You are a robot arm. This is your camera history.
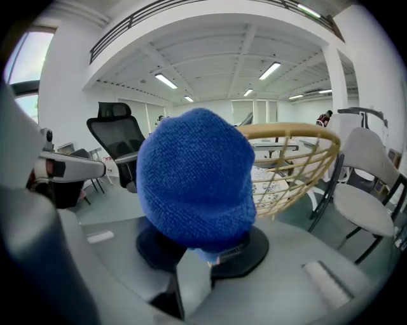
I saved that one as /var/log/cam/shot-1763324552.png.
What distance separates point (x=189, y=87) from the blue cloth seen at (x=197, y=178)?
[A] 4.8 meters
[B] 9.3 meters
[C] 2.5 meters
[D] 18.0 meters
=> [A]
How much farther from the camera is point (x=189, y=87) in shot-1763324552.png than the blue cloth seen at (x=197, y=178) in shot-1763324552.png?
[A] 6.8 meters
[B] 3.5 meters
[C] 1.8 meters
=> [B]
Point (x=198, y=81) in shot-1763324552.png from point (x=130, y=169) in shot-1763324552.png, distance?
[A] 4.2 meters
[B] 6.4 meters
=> [A]
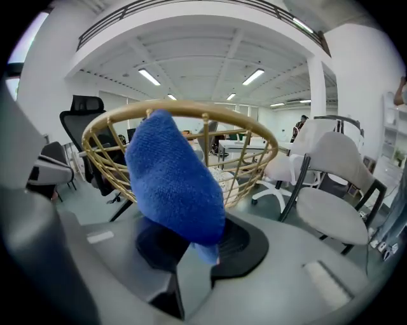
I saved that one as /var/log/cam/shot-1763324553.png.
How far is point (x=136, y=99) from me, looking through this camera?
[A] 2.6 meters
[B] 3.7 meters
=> [B]
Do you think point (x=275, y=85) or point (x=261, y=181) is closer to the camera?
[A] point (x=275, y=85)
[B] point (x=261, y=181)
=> [B]
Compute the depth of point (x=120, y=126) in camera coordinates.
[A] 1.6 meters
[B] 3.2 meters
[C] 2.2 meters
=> [B]
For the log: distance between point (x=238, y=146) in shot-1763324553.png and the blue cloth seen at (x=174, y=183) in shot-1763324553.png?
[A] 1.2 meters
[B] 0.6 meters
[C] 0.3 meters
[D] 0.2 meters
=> [A]
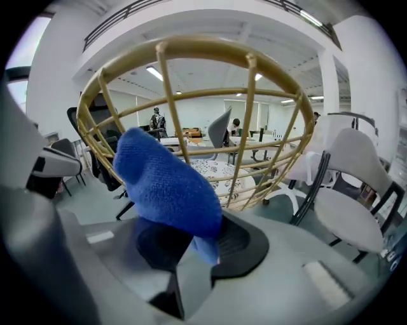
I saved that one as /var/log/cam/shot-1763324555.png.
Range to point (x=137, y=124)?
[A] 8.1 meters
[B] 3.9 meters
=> [B]
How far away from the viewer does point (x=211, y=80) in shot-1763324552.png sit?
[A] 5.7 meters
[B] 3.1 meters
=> [B]
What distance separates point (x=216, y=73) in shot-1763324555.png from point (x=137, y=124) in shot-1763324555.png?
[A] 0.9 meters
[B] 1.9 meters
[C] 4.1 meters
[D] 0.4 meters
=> [C]
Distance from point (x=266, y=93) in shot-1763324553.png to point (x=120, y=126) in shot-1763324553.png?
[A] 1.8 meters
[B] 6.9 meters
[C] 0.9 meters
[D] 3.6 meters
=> [B]
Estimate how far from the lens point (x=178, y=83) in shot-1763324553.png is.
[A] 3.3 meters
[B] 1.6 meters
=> [A]
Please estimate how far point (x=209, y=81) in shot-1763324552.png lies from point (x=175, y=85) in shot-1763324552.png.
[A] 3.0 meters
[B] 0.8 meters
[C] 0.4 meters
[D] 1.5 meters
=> [D]
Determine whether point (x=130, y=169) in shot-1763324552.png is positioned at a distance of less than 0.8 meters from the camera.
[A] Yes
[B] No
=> [A]
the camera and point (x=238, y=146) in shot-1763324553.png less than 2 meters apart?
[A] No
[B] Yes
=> [B]
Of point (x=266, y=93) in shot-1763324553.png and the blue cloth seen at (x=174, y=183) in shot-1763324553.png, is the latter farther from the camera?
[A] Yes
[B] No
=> [B]
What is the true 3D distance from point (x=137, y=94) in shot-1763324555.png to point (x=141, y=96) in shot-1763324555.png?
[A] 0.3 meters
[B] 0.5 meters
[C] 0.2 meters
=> [A]
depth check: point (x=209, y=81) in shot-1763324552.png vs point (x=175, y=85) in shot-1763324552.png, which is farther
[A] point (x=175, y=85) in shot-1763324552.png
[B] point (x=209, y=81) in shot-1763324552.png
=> [B]
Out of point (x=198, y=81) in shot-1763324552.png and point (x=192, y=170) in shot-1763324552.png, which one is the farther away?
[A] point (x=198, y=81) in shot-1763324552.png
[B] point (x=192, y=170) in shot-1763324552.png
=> [A]
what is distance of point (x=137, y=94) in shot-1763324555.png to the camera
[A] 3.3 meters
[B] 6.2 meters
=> [A]
